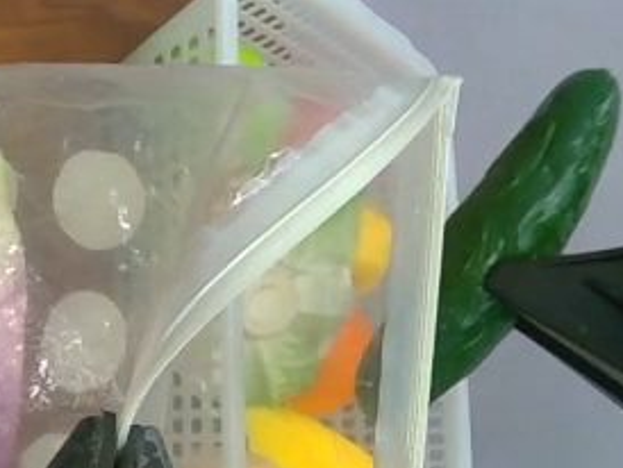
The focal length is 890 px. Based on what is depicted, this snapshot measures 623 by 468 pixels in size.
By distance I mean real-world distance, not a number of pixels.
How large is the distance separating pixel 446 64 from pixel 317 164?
20.54 inches

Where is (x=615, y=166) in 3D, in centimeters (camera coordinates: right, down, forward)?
(20.0, -4.4, 63.6)

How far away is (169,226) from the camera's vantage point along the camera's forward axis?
0.515 feet

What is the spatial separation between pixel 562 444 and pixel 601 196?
191mm

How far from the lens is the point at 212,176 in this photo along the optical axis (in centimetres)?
16.4

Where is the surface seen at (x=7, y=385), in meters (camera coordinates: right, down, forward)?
(-0.053, 0.026, 0.149)

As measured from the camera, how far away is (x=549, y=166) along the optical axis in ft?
1.23

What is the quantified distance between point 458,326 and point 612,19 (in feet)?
1.08

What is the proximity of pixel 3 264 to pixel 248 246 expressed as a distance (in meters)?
0.05

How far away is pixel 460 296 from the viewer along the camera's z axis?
1.221 ft

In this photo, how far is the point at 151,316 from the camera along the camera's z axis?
141 millimetres

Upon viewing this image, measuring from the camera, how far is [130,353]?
0.14 metres

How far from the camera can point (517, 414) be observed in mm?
706

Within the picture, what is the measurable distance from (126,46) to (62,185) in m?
0.34

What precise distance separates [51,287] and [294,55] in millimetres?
377

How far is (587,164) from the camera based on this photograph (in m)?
0.38

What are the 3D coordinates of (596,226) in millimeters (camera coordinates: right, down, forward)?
(193, -4, 650)

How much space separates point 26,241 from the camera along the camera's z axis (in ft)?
0.53
